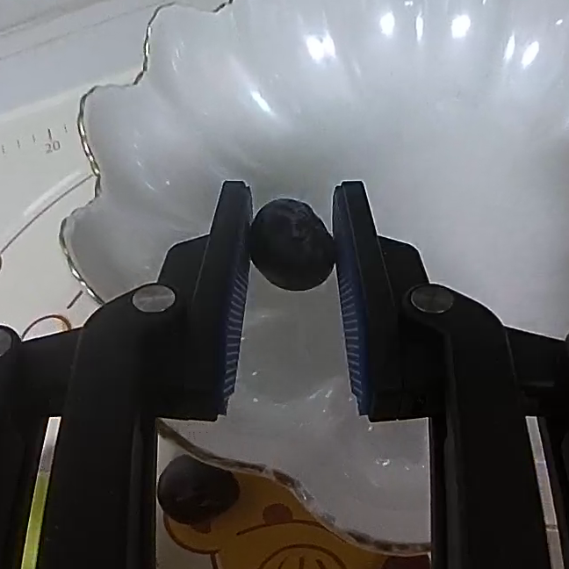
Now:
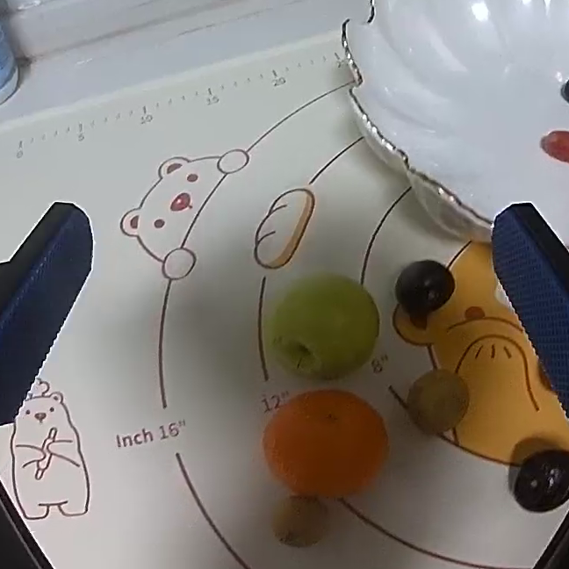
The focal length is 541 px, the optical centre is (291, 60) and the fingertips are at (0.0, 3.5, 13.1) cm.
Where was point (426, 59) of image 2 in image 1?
[231, 124]
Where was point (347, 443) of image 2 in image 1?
out of view
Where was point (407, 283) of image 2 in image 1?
[169, 491]
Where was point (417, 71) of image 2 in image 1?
[215, 144]
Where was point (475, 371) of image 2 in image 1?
out of view
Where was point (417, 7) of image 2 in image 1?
[223, 47]
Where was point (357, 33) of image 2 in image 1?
[109, 106]
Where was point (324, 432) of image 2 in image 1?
out of view
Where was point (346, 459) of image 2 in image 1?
out of view
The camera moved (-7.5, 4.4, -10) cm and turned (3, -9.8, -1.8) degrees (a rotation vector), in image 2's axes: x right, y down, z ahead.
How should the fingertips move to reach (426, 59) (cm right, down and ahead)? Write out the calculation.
Match in image 1: (231, 124)
Lens distortion: small
Corrected for the turn = (231, 124) rotated by (-3, 9.8, 1.8) degrees = (321, 152)
Disparity in x = 321 - 426 = -105 px
Pixels from centre = 321 - 291 = 30 px
Depth = (focal length * move right - pixels from centre * move ahead) / disparity = (541 * (-7.5) - 30 * (-10)) / (-105) = (-4057.5 - (-300)) / (-105) = -3757.5 / (-105) = 35.8 cm
Right of the camera ≈ 9.1 cm
Down from the camera ≈ -0.1 cm
Offset = (right, down, depth) - fingertips = (9.1, -0.1, 35.8) - (0.0, 3.5, 13.1) = (9.1, -3.6, 22.7) cm
Would closing now pinch that exact spot? no
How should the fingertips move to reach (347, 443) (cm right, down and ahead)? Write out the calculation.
Match in image 1: out of view, so can't triangulate
Estimated depth ≈ 15.8 cm
Right of the camera ≈ 2.0 cm
Down from the camera ≈ 13.8 cm
Offset = (right, down, depth) - fingertips = (2.0, 13.8, 15.8) - (0.0, 3.5, 13.1) = (2.0, 10.3, 2.7) cm
Would closing now pinch that exact spot? no
